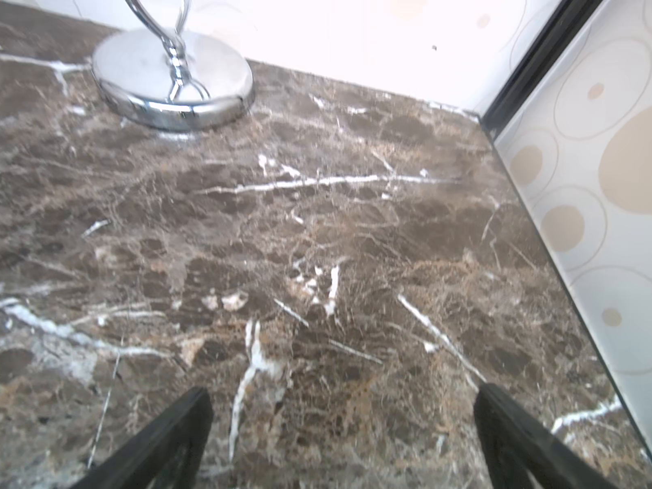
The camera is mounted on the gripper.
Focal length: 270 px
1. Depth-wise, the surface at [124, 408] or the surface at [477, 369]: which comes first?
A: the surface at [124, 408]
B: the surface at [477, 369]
A
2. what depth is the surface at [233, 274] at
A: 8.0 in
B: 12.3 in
A
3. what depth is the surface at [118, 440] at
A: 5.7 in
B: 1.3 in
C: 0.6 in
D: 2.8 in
A
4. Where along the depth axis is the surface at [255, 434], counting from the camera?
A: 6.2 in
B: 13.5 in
A
